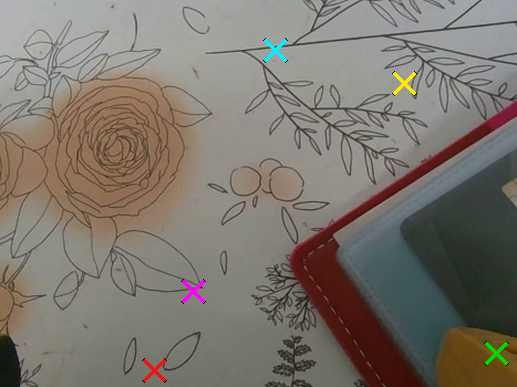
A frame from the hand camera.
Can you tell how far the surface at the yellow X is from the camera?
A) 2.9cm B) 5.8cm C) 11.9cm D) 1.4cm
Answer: C
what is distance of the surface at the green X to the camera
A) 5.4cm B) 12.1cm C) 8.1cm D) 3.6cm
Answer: C
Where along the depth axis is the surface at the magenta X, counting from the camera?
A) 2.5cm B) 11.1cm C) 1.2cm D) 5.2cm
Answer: B
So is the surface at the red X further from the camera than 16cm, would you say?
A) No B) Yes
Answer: A
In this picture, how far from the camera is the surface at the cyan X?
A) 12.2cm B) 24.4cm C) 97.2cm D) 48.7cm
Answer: A
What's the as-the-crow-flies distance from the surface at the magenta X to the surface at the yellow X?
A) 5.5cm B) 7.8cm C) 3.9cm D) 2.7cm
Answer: B
